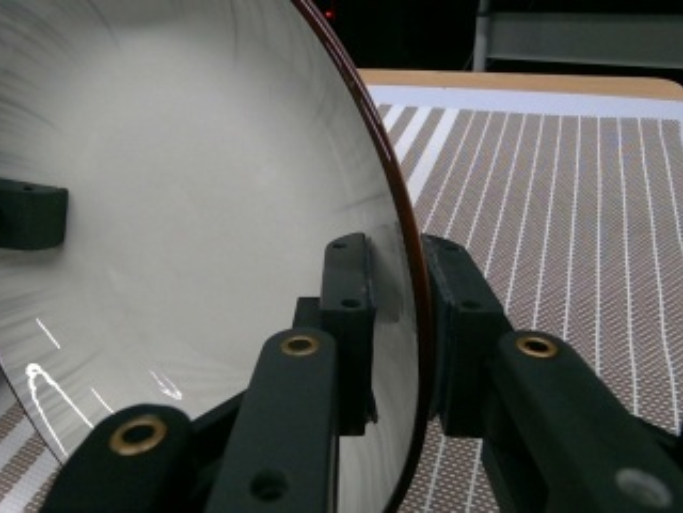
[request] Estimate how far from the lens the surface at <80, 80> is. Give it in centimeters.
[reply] 14.4 cm
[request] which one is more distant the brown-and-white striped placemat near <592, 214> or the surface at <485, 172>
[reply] the surface at <485, 172>
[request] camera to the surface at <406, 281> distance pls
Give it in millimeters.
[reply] 92 mm
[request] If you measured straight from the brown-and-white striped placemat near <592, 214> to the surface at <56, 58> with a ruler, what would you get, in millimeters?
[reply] 252 mm
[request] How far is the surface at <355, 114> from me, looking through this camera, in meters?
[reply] 0.094 m
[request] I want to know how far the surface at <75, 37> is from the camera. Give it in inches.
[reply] 5.3 in
